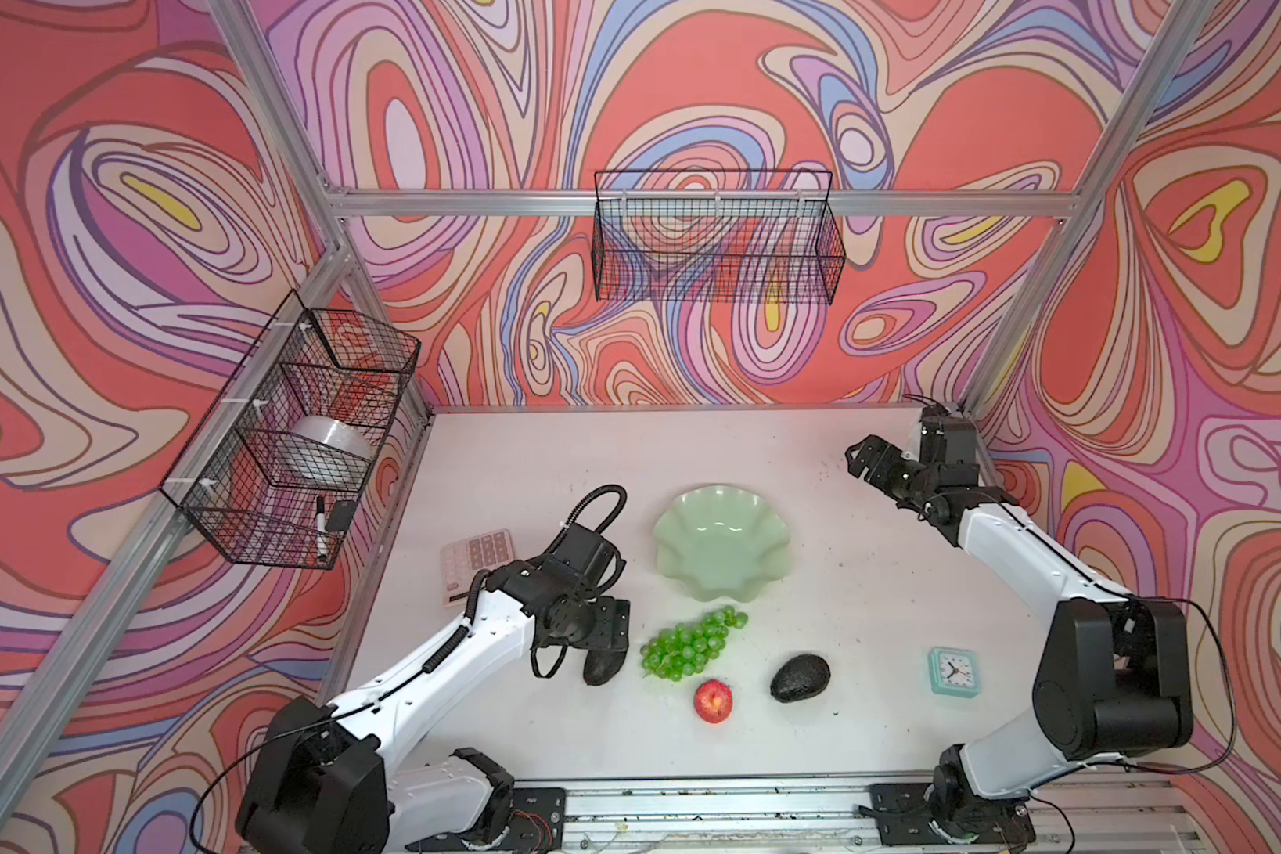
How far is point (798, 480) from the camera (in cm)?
111.9
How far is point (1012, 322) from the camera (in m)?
1.101
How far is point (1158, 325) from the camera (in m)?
0.793
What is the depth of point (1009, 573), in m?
0.525
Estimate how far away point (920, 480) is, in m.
0.763
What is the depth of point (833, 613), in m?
0.941
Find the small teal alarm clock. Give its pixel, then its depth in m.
(954, 671), 0.858 m
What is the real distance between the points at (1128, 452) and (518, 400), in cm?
110.0
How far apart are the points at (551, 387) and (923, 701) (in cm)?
90.2
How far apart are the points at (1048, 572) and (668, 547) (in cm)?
56.8
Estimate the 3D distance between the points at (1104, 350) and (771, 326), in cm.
54.6
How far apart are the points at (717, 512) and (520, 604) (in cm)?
51.5
